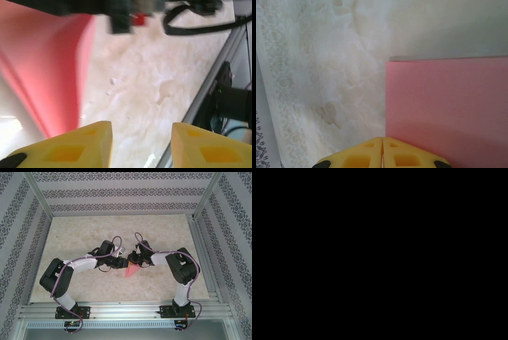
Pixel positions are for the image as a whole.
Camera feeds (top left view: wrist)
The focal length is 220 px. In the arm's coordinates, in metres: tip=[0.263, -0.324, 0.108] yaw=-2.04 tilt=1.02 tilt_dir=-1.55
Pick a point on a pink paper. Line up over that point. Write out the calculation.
Pink paper: pixel (39, 62)
Spot straight below the gripper: (32, 99)
Error right in the picture ~ 0.007 m
Error up in the picture ~ 0.024 m
Picture right, in the arm's axes = (cos(yaw), sin(yaw)) = (cos(-2.04), sin(-2.04)) = (-0.452, -0.892)
Picture up, in the arm's axes = (-sin(yaw), cos(yaw)) = (0.892, -0.452)
Move = error right * picture right + error up * picture up = 0.007 * (-0.452, -0.892) + 0.024 * (0.892, -0.452) = (0.018, -0.017) m
Goal = tip + move = (0.263, -0.324) + (0.018, -0.017) = (0.281, -0.341) m
Distance to move = sqrt(0.018**2 + (-0.017)**2) = 0.025 m
Lined up already (within 0.02 m)? 0.025 >= 0.02, so no
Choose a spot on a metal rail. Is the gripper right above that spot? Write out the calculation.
Metal rail: pixel (196, 105)
Spot straight below the gripper: (32, 99)
Error right in the picture ~ 0.274 m
Error up in the picture ~ -0.066 m
Picture right, in the arm's axes = (cos(yaw), sin(yaw)) = (cos(-2.04), sin(-2.04)) = (-0.452, -0.892)
Picture up, in the arm's axes = (-sin(yaw), cos(yaw)) = (0.892, -0.452)
Move = error right * picture right + error up * picture up = 0.274 * (-0.452, -0.892) + (-0.066) * (0.892, -0.452) = (-0.183, -0.215) m
Goal = tip + move = (0.263, -0.324) + (-0.183, -0.215) = (0.080, -0.539) m
Distance to move = sqrt((-0.183)**2 + (-0.215)**2) = 0.282 m
Lined up (within 0.02 m)? 0.282 >= 0.02, so no
